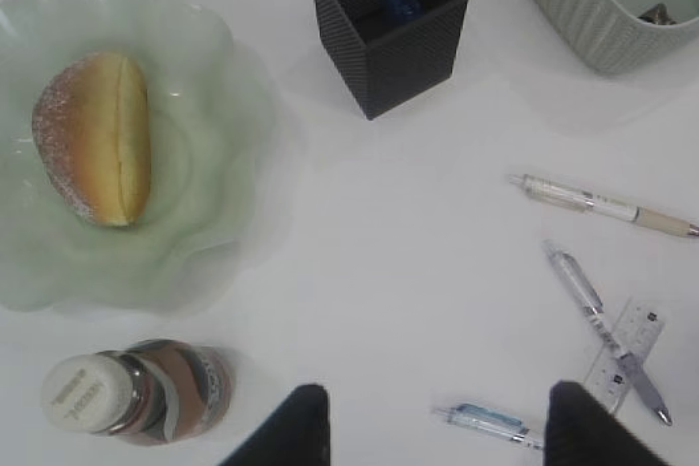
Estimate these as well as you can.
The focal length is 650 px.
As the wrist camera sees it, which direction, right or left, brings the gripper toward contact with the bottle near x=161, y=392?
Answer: left
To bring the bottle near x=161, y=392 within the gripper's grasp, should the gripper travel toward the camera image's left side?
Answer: yes
